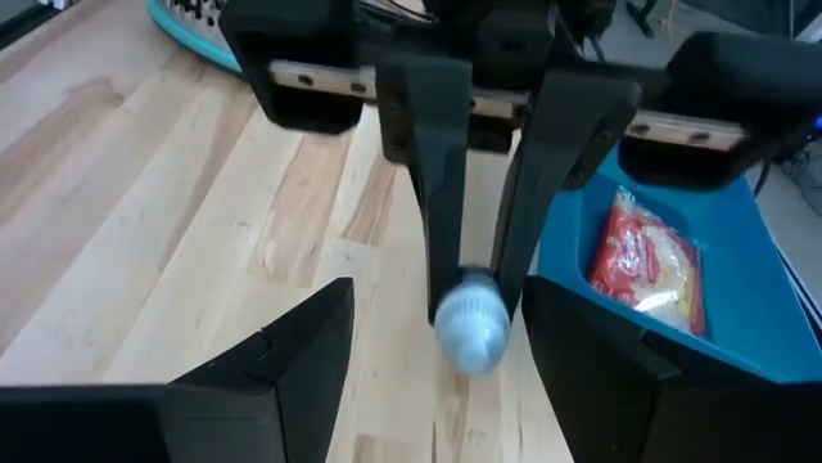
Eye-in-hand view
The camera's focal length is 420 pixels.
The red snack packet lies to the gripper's right.
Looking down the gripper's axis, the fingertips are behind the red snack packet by 0.215 m.
